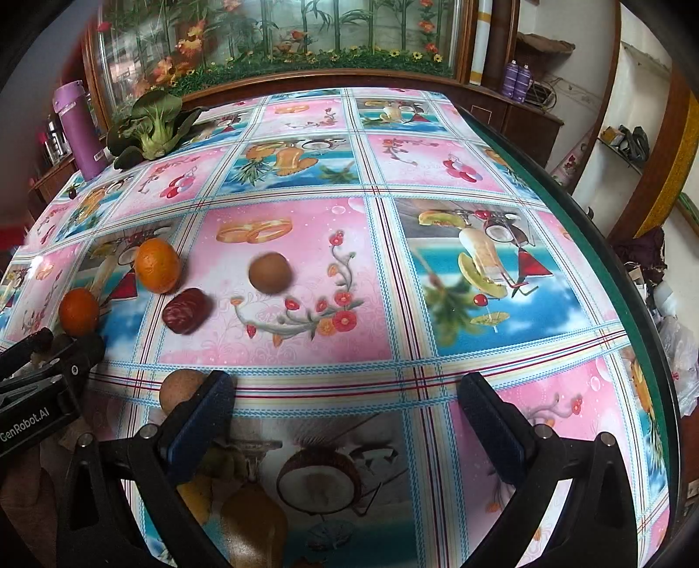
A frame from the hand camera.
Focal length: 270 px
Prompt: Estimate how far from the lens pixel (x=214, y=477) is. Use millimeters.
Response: 85

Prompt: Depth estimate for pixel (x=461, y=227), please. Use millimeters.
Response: 179

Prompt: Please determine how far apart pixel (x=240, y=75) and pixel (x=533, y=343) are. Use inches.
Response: 52.8

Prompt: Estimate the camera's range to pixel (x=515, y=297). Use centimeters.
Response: 14.2

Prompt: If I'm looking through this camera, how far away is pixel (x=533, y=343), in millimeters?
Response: 124

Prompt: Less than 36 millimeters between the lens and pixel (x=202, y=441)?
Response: Nope.

